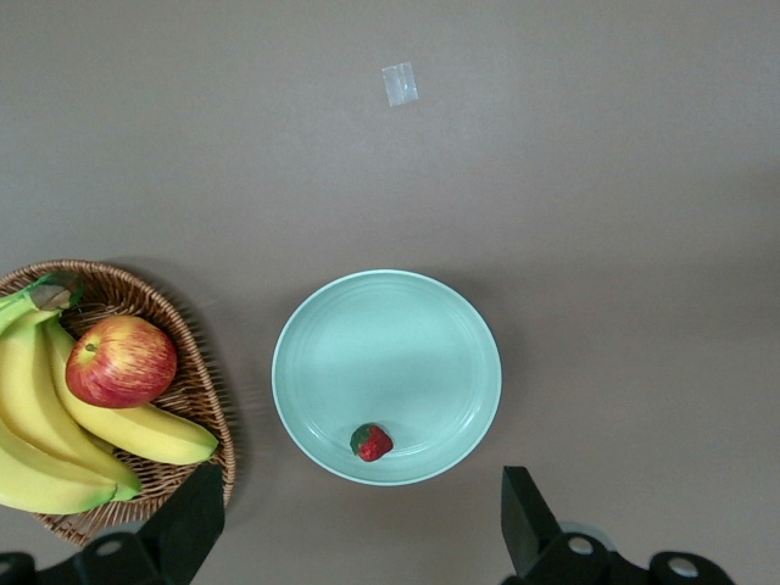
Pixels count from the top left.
Q1. Which horizontal direction, as seen in the wrist camera image, should the apple be moved so it's aligned with the gripper?
A1. right

Q2. Which side of the image would the pale mint plate seen at (385, 347) move toward on its way to the apple, the left or the right?
A2. left

Q3. is the strawberry seen at (369, 441) down or up from the wicker basket seen at (115, 291) in the photo? one word answer
A3. down

Q4. If the strawberry seen at (369, 441) stays put, which way does the wicker basket seen at (115, 291) go to reach it, right or left?
A4. right

Q5. Which way does the strawberry seen at (369, 441) have to go in the picture to reach the pale mint plate seen at (385, 347)? Up or down?
A5. up

